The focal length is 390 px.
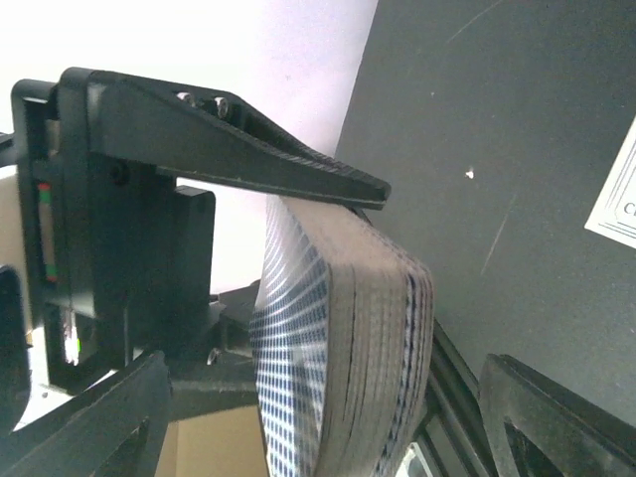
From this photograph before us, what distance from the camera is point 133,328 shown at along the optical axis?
4.75 inches

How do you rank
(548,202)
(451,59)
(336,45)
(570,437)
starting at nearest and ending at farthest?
(570,437), (548,202), (451,59), (336,45)

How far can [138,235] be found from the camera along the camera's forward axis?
120 mm

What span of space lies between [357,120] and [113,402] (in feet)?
1.441

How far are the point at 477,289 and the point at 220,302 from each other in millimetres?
190

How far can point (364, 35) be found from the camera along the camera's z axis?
51.4cm

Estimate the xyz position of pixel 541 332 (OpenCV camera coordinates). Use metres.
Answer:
(0.130, 0.053, 0.221)

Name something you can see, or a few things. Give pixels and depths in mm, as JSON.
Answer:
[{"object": "deck", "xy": [338, 338], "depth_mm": 70}]

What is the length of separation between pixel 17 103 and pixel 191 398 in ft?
0.327

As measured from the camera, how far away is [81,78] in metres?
0.095

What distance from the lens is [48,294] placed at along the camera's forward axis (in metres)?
0.116

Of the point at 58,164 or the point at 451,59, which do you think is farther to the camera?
the point at 451,59

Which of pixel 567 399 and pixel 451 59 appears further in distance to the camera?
pixel 451 59

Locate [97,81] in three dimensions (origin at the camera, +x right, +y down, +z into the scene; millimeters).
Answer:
(-53, -39, 95)

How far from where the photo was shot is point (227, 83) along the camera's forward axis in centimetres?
51.2

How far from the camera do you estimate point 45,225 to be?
111mm

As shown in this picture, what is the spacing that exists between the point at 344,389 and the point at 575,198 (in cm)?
19.6

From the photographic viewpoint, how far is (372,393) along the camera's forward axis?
0.240ft
